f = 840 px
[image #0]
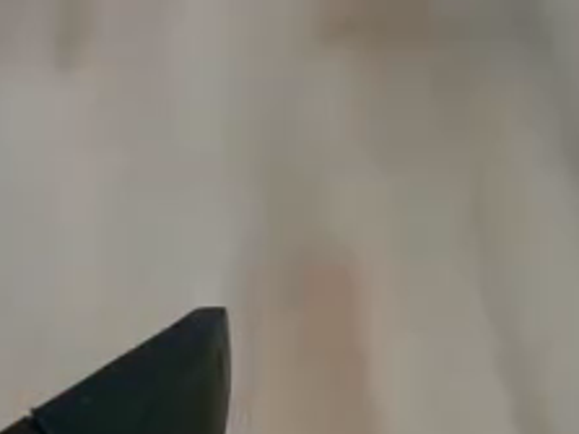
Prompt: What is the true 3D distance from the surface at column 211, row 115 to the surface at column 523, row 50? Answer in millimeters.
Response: Looks like 143 millimeters.

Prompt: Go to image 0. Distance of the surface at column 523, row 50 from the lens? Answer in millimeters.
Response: Looks like 349 millimeters.

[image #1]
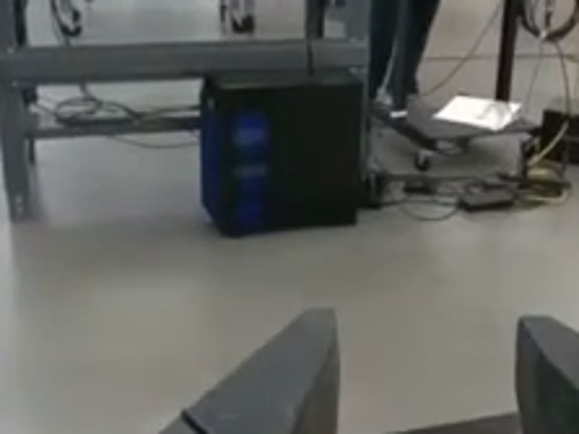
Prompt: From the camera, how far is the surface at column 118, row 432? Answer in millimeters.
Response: Close to 1812 millimeters.

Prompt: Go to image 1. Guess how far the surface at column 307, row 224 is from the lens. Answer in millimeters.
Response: Close to 2829 millimeters.

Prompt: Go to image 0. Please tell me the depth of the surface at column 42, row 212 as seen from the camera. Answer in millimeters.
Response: 252 millimeters.

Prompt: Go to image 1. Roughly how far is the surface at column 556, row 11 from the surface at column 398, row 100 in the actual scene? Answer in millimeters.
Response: About 809 millimeters.

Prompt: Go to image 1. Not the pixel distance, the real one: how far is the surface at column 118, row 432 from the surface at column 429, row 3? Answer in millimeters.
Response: Around 2470 millimeters, point to point.

